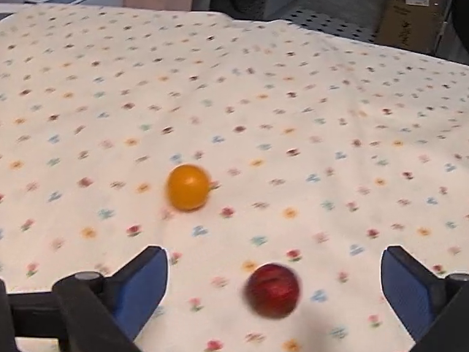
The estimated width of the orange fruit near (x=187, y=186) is 0.024 meters.
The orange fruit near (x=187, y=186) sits 0.250 meters from the camera.
